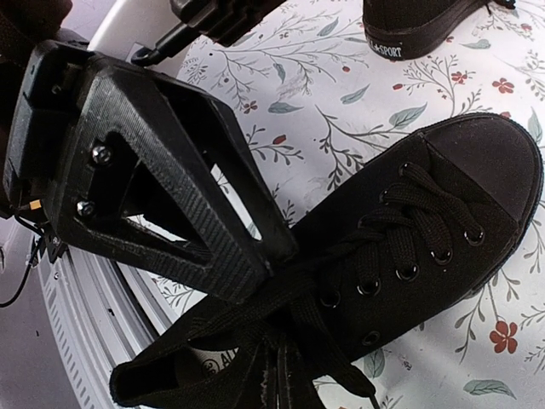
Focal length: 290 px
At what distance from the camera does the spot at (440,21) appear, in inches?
6.7 inches.
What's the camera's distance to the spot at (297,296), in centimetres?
Maybe 10.0 centimetres.
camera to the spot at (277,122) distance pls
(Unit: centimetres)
Around 22.9 centimetres.
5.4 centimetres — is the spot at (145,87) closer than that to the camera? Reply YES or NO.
NO
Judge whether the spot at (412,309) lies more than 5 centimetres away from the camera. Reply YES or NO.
YES
